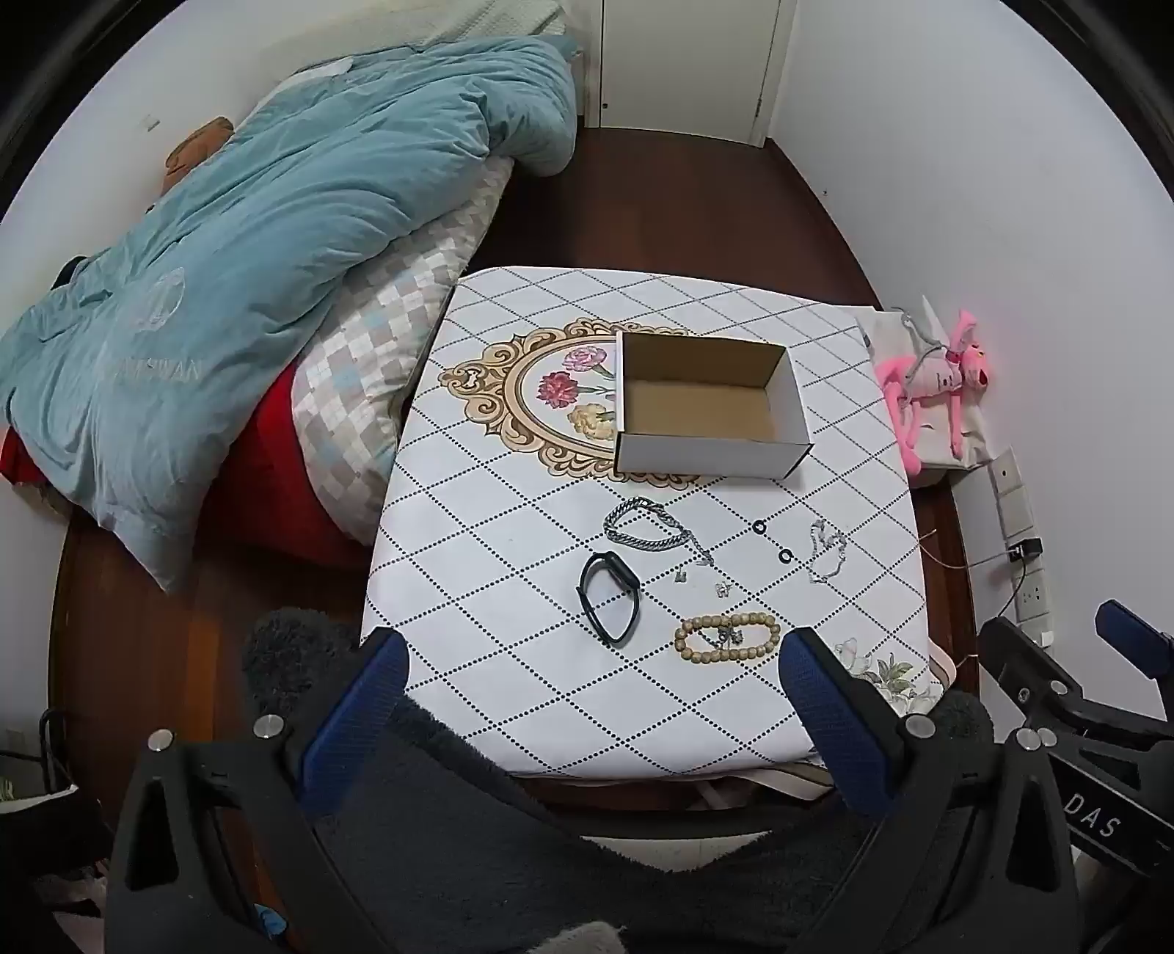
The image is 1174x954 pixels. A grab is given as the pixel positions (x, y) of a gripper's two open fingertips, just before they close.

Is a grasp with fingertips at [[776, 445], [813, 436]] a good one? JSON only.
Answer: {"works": false, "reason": "off_balance"}

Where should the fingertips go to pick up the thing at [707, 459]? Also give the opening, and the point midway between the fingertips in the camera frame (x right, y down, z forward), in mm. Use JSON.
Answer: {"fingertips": [[709, 434], [712, 480]], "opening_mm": 48, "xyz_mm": [108, -37, 394]}

